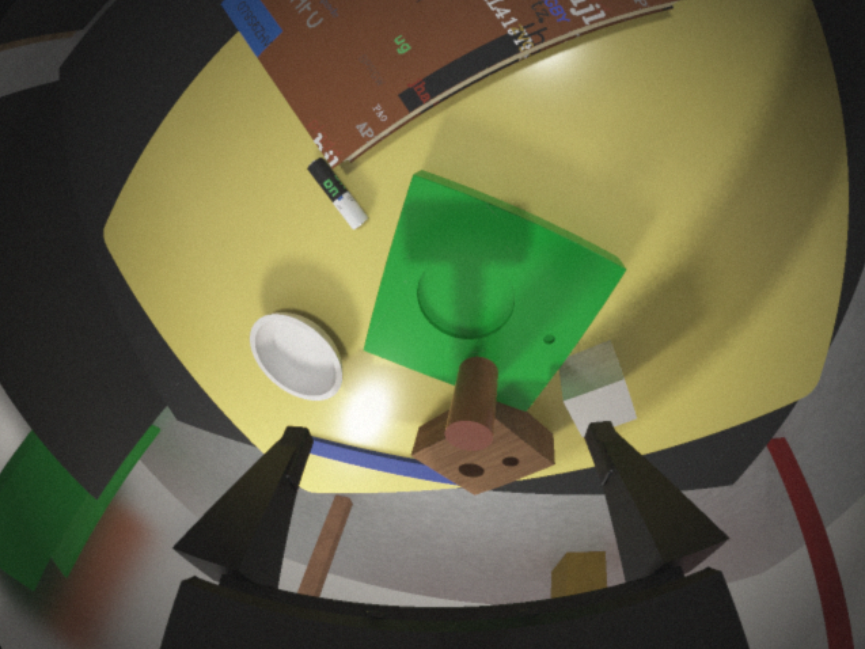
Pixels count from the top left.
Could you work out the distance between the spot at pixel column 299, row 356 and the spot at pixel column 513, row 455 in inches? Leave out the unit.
6.9
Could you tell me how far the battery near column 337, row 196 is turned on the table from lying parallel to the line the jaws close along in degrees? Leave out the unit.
56
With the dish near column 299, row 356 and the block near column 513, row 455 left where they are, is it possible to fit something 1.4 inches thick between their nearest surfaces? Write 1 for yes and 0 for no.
1
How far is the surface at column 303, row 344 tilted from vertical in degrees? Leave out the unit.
90
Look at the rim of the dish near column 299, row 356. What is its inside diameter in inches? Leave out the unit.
2.7
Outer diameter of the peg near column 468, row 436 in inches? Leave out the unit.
1.0
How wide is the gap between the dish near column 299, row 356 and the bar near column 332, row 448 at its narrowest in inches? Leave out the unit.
3.2
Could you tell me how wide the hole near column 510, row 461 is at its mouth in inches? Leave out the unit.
0.5
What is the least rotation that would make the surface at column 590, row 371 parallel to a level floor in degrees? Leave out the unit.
90
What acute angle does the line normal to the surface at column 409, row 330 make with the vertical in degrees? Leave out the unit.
0
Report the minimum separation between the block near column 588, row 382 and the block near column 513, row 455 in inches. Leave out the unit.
1.4
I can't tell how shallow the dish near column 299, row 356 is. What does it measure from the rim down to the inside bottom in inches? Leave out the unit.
0.6
